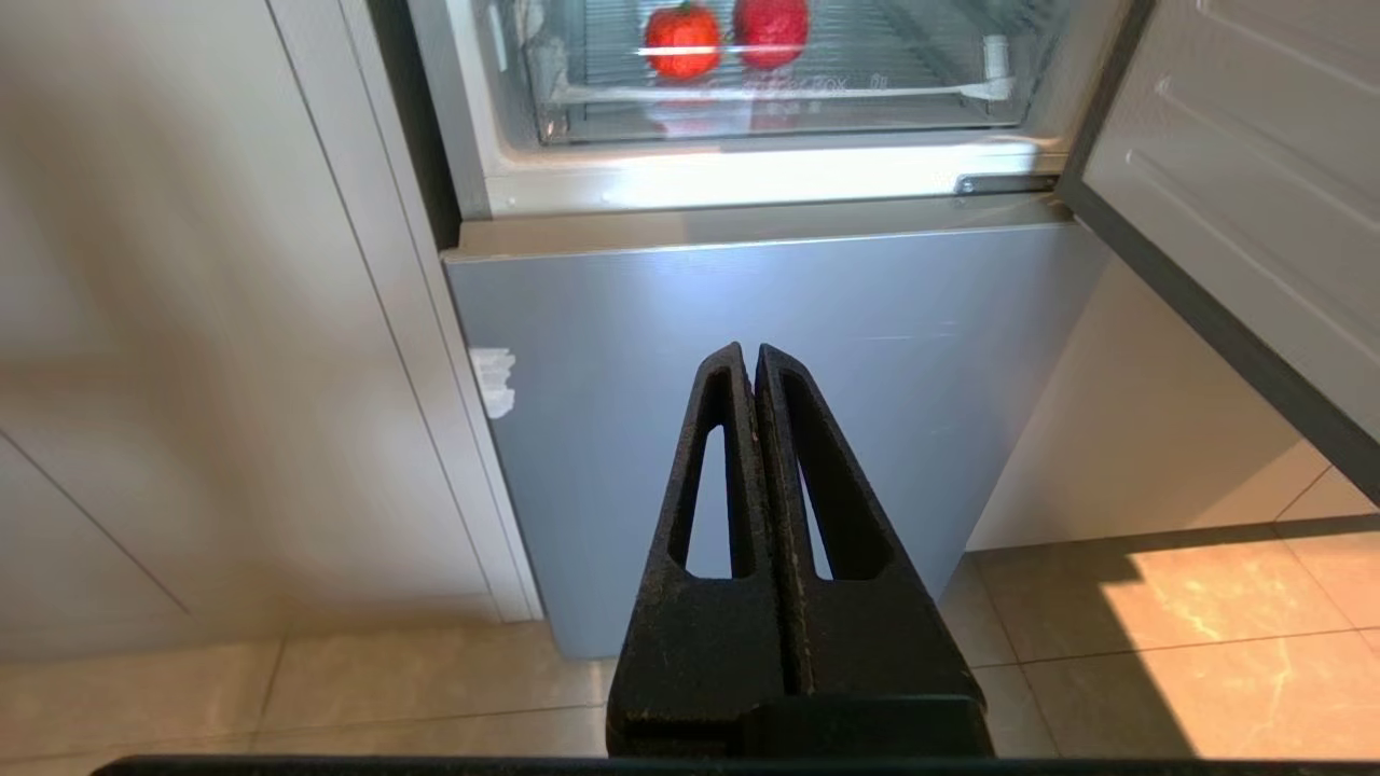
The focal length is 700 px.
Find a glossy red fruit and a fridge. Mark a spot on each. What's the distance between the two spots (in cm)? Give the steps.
Glossy red fruit: at (763, 39), depth ≈ 66.5 cm
Fridge: at (845, 181), depth ≈ 65.0 cm
Gap across the image ≈ 15.9 cm
Depth gap = 66.5 - 65.0 = 1.5 cm
Distance = √(gap across the image² + depth gap²) = √(15.9² + 1.5²) = 16.0 cm
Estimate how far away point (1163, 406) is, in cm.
95.9
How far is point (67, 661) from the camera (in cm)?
114.6
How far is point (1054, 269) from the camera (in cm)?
67.2
